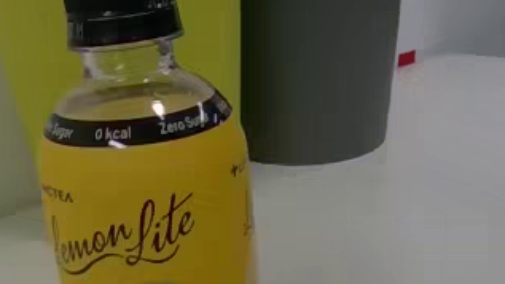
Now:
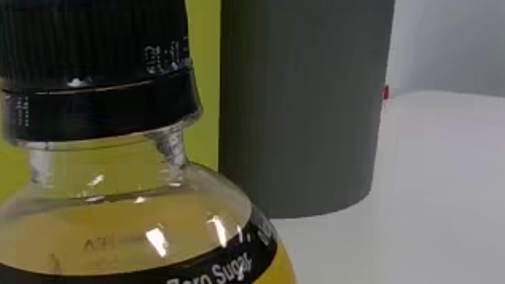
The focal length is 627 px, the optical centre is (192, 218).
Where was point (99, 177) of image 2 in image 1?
[121, 65]
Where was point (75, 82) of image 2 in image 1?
[108, 13]
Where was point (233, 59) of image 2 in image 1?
[255, 23]
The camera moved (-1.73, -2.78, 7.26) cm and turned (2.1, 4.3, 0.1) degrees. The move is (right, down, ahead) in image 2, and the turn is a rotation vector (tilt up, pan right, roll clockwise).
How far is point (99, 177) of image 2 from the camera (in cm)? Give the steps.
Same point in image 1: (121, 65)
Lens distortion: small
Without the rotation = (121, 65) rotated by (-2.1, -4.3, -0.1) degrees = (73, 88)
Shift in y = 88 - 177 = -89 px
Pixels from centre = 88 - 218 = -130 px
Depth = (focal length · move down - pixels from centre · move ahead) / shift = (627 · (-2.78) - (-130) · 7.26) / (-89) = (-1743.06 - (-943.8)) / (-89) = -799.26 / (-89) = 9.0 cm
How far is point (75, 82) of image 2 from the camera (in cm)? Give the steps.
Same point in image 1: (108, 13)
Lens distortion: small
Without the rotation = (108, 13) rotated by (-2.1, -4.3, -0.1) degrees = (60, 36)
Shift in y = 36 - 82 = -46 px
Pixels from centre = 36 - 218 = -182 px
Depth = (focal length · move down - pixels from centre · move ahead) / shift = (627 · (-2.78) - (-182) · 7.26) / (-46) = (-1743.06 - (-1321.32)) / (-46) = -421.74 / (-46) = 9.2 cm
